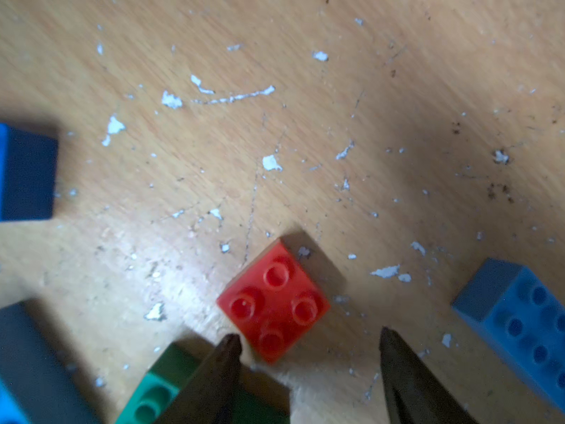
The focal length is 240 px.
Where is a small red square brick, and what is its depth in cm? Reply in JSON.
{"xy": [273, 300], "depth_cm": 9.1}
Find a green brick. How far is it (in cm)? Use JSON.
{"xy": [156, 389], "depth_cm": 8.6}
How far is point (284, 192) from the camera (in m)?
0.109
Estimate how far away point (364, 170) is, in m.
0.113
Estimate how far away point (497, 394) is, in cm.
12.1
